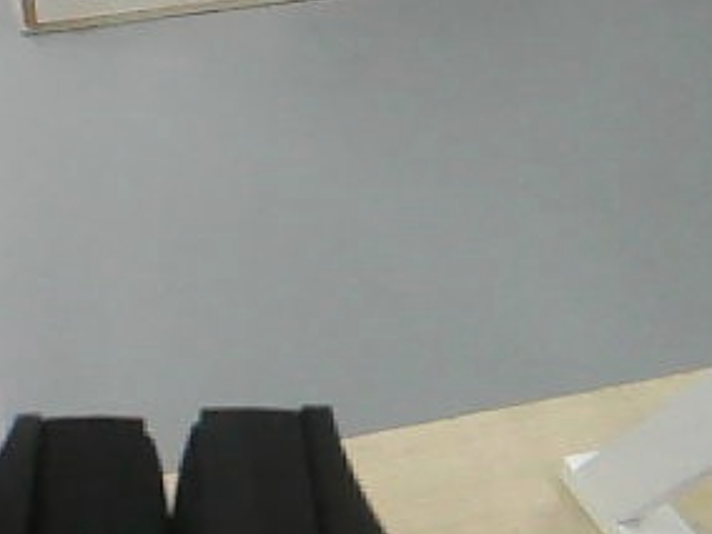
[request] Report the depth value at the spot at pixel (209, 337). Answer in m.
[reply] 1.700 m
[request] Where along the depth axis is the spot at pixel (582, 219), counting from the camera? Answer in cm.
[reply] 199.5 cm
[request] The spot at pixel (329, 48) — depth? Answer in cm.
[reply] 260.1 cm
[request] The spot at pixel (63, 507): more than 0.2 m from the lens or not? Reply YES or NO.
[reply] NO
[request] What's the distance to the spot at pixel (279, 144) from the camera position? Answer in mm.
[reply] 2208 mm
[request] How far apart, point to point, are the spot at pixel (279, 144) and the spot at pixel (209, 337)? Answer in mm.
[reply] 602 mm
